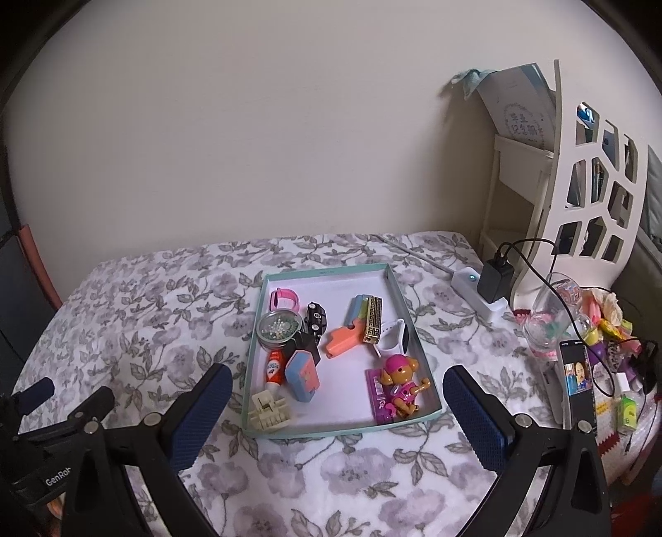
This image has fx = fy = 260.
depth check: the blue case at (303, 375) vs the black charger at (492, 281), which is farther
the black charger
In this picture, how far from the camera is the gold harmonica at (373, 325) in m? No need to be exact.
0.34 metres
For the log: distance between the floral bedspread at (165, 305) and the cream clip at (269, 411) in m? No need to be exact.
0.38 metres
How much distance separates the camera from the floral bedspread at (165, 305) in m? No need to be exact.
0.46 metres
